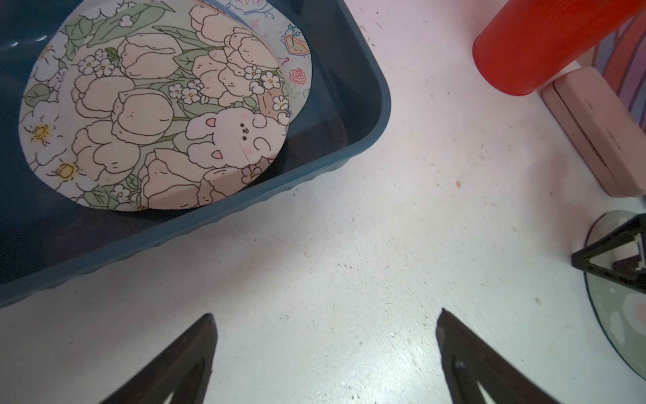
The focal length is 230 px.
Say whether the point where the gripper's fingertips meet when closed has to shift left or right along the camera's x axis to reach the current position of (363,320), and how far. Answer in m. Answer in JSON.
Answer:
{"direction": "right", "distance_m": 0.035}

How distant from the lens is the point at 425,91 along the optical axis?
0.28 metres

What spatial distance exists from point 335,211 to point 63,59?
0.26 meters

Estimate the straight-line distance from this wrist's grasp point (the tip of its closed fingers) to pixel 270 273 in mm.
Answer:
114

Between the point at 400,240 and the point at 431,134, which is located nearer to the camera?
the point at 400,240

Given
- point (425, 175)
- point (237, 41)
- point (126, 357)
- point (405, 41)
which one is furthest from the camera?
point (405, 41)

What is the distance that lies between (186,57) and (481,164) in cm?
32.3

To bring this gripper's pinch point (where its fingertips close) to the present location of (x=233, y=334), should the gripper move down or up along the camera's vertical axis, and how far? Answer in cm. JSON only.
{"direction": "down", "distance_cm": 5.3}

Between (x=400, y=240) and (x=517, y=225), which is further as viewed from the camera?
(x=517, y=225)

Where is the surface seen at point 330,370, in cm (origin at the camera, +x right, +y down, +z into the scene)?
(0.6, 13.4, 18.7)

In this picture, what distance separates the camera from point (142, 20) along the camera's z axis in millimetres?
198

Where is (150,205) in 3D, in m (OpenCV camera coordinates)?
(-0.133, 0.005, 0.173)

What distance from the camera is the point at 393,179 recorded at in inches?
9.57

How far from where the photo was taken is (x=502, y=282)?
9.13 inches

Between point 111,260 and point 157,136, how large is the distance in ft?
0.32

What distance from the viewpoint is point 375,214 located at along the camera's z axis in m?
0.23

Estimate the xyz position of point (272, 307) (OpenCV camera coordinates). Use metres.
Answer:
(-0.044, 0.087, 0.192)

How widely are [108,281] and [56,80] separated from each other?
15.9cm

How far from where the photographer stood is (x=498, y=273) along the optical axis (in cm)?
23.4

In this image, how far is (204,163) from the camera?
181 millimetres

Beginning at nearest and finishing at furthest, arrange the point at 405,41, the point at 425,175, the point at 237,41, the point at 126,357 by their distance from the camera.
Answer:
the point at 126,357 < the point at 237,41 < the point at 425,175 < the point at 405,41

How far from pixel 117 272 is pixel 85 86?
142 millimetres

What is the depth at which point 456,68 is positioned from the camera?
0.30m

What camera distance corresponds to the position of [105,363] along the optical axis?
165 millimetres

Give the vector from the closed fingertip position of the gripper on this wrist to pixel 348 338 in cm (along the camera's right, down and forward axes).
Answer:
(2.1, 6.3, 10.0)

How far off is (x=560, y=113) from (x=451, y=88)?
0.505 feet

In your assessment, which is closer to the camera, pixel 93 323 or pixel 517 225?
pixel 93 323
